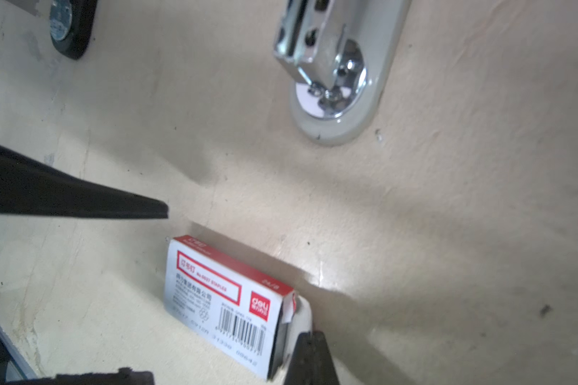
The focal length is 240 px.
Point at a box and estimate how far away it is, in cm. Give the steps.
Pixel: (222, 297)
Edge pixels: (207, 339), (245, 264)
Apparent span = √((245 − 207)² + (339 − 264)²) = 84 px
Physical span ≈ 3.9 cm
Depth = focal length × physical span ÷ apparent span = 240 × 3.9 ÷ 84 = 11.1 cm
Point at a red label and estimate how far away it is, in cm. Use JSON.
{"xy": [260, 303], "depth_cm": 10.1}
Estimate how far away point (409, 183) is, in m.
0.090
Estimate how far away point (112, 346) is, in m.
0.168
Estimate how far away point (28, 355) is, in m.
0.219
